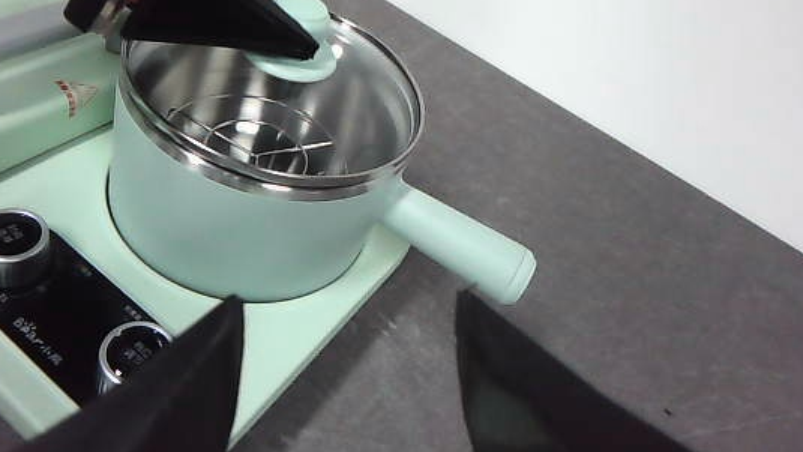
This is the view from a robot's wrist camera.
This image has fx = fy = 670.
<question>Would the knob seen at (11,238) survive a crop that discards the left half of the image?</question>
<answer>no</answer>
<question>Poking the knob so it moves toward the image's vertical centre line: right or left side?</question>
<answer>left</answer>
